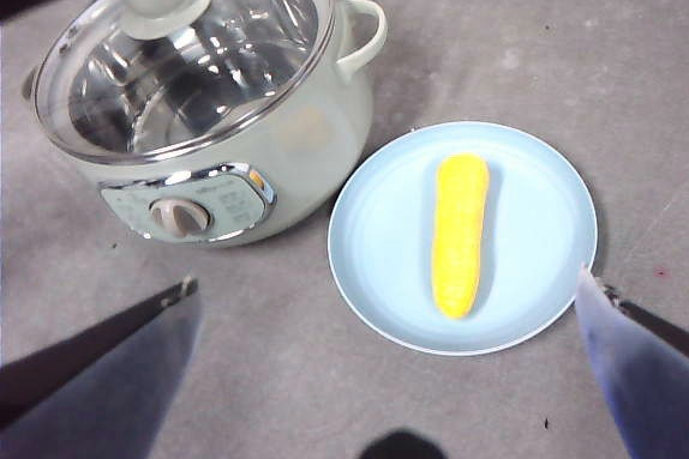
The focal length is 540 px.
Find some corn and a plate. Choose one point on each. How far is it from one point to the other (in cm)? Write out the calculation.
Corn: pixel (460, 233), depth ≈ 38.5 cm
Plate: pixel (540, 203), depth ≈ 42.3 cm
Gap across the image ≈ 7.0 cm
Depth gap = 42.3 − 38.5 = 3.8 cm
Distance = √(gap across the image² + depth gap²) = √(7.0² + 3.8²) = 8.0 cm
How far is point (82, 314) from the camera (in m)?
0.454
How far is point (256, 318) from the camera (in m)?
0.421
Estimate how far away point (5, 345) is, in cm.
45.0
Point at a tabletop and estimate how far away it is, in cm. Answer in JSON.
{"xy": [672, 35], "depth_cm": 49.8}
